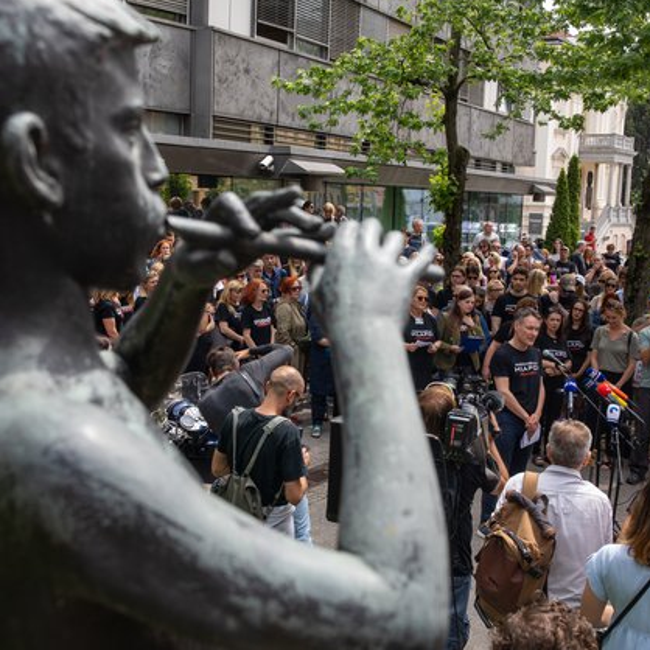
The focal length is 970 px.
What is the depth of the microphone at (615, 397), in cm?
812.5
